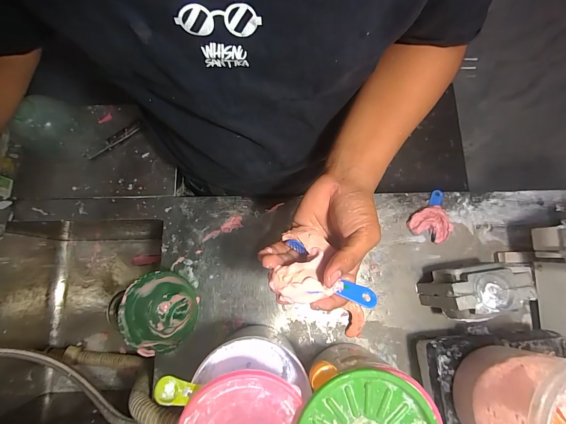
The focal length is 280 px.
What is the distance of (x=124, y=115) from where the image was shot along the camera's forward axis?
585 millimetres

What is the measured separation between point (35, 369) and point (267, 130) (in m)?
0.86

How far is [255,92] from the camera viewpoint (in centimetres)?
28.2

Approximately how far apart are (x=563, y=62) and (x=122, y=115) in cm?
220.9

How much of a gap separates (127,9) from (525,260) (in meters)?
0.68

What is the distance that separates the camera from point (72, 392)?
738 mm

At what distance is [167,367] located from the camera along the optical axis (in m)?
0.49

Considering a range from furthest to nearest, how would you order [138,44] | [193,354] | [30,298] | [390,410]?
[30,298], [193,354], [390,410], [138,44]

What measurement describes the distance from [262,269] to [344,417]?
265 millimetres

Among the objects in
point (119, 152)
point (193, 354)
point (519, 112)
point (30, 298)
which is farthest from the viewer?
point (519, 112)

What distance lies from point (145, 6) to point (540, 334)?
2.129 feet

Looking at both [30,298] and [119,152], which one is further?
[30,298]

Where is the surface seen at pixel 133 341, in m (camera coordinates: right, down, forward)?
(-0.228, 0.197, 0.434)

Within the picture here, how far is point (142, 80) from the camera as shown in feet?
0.96

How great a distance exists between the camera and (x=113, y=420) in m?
0.48

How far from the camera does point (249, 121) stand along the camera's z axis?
1.037ft

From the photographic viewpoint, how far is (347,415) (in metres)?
0.34

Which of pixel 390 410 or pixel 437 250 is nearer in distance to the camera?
pixel 390 410

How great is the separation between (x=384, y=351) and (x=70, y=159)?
0.69m

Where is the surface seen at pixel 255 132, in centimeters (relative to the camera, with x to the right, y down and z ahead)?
(-3.2, -9.3, 33.3)

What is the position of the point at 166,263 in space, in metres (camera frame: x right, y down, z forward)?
(-0.217, 0.096, 0.529)

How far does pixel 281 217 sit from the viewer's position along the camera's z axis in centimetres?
55.4
